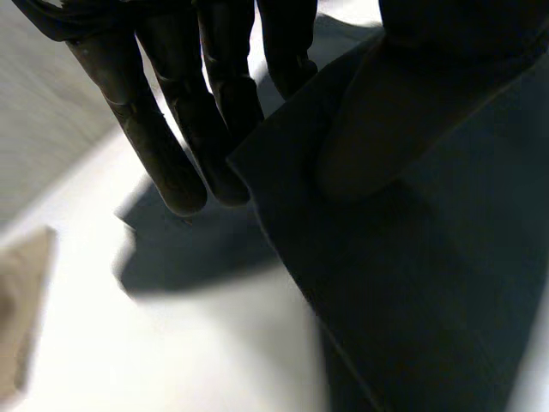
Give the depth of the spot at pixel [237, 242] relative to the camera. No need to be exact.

0.30 metres

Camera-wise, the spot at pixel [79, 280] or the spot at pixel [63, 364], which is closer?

the spot at pixel [63, 364]

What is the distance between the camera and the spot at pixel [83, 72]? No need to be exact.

0.67 metres

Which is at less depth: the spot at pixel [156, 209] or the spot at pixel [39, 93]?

the spot at pixel [156, 209]

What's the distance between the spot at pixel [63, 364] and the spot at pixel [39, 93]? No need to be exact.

0.56 metres

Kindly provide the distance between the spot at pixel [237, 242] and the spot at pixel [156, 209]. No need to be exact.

0.15 metres

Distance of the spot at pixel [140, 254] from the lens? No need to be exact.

0.35 metres

